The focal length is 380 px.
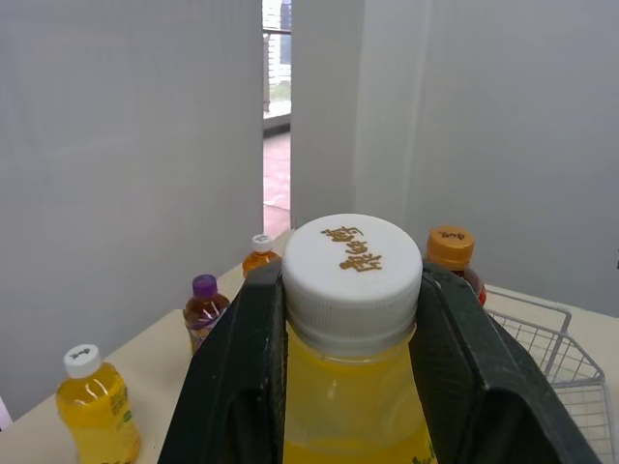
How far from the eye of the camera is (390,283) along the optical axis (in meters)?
0.076

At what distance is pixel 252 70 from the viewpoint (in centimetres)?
82.8

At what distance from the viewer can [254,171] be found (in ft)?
3.001

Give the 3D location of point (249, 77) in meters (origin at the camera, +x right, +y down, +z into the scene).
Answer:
(-0.139, -0.338, 0.824)

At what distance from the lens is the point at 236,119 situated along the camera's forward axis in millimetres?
829

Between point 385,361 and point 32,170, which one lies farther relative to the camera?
point 32,170

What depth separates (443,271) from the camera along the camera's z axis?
8.7cm

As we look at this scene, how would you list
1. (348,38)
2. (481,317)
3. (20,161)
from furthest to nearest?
1. (348,38)
2. (20,161)
3. (481,317)

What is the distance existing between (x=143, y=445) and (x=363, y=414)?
45.8cm

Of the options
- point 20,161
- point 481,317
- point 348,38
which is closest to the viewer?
point 481,317

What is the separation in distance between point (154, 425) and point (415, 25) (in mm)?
986

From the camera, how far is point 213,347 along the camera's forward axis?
0.066 metres

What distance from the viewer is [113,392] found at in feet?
1.206

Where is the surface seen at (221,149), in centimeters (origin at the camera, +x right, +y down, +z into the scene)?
(-19.6, -18.2, 82.3)

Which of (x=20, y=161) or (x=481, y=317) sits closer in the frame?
(x=481, y=317)

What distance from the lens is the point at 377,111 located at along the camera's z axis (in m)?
0.931

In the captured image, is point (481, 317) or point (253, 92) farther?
point (253, 92)

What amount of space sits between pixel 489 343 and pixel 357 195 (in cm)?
93.2

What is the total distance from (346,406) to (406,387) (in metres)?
0.015

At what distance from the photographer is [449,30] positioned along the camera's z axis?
37.03 inches

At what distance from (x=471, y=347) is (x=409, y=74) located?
1.042 m

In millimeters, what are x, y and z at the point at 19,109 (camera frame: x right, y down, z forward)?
(-396, -167, 507)

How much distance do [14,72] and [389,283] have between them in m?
0.621
